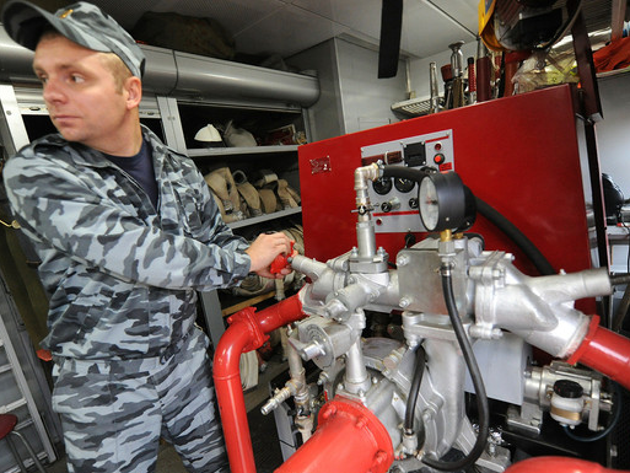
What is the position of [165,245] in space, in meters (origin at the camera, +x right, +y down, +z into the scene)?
(-0.39, 0.02, 0.83)

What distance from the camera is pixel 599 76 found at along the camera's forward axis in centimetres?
309

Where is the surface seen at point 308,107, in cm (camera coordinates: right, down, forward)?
(-6, -124, 312)

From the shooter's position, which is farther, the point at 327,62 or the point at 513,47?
the point at 327,62

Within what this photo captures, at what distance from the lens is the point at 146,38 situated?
2.22 meters

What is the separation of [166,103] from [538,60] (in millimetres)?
2005

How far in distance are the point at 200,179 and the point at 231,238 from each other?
0.84ft

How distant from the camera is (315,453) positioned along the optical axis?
2.05 feet

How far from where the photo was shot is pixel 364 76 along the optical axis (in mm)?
3284

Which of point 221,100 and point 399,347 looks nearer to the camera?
point 399,347

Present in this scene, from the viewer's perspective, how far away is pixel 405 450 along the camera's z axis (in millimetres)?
766

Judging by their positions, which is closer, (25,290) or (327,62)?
(25,290)

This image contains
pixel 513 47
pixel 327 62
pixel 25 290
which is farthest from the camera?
pixel 327 62

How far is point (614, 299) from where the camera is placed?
7.05 ft

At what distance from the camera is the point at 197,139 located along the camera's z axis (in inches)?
91.3

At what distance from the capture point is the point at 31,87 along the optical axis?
61.2 inches

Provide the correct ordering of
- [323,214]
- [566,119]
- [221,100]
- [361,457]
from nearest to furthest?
[361,457] → [566,119] → [323,214] → [221,100]

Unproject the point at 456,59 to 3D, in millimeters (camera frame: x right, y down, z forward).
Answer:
(640, -802, 1480)

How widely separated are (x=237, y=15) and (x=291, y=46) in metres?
0.76

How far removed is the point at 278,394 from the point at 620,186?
3968 mm

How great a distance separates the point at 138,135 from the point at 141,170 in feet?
0.36

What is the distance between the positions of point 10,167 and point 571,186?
1442 millimetres

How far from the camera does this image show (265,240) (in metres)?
1.02
